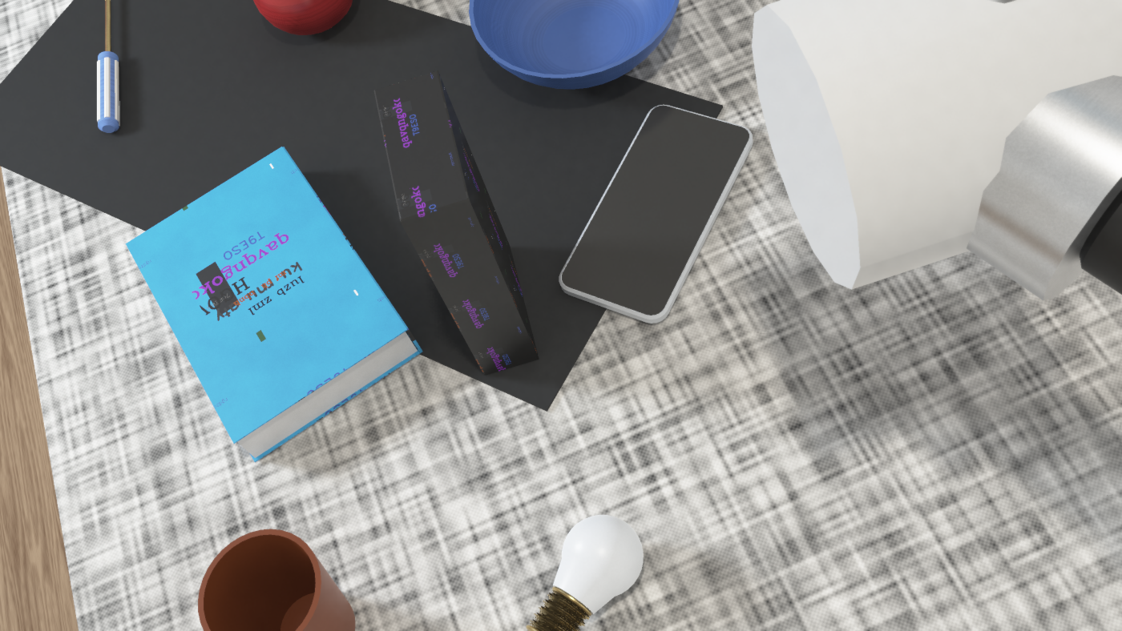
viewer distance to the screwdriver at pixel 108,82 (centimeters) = 86.3
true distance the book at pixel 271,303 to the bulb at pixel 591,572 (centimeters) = 27.1
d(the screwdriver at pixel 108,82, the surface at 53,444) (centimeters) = 28.5
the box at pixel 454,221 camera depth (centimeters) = 56.5
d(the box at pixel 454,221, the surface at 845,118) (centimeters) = 23.8
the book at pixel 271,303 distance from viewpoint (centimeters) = 72.1
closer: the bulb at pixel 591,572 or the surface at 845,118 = surface at 845,118
